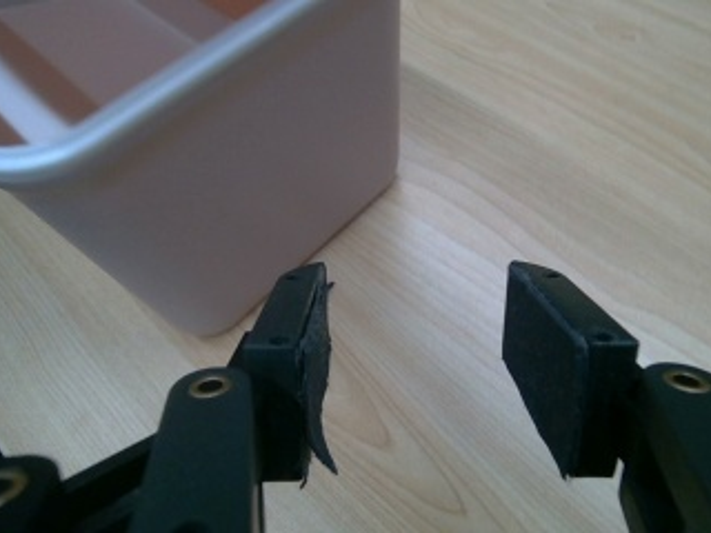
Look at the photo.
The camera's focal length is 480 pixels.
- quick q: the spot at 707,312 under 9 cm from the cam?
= No.
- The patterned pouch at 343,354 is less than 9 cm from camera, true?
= No patterned pouch in view.
